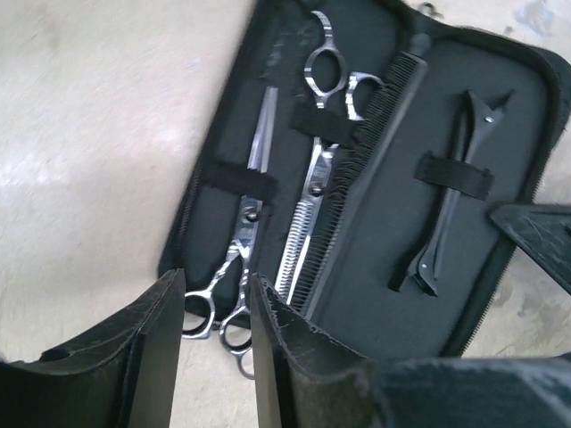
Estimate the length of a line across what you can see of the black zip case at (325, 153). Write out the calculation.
True span ≈ 16.9 cm
Endpoints: (216, 112), (486, 215)
Span in pixels = √((486 - 216)² + (215 - 112)²) = 289 px
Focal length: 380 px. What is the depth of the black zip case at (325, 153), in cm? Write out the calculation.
Distance = focal length · true span / span in pixels = 380 · 16.9 / 289 = 22.2 cm
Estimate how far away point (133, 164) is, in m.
0.210
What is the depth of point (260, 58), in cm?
21.0
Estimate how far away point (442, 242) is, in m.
0.221
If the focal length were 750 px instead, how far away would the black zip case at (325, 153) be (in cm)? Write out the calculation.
Distance = focal length · true span / span in pixels = 750 · 16.9 / 289 = 43.9 cm
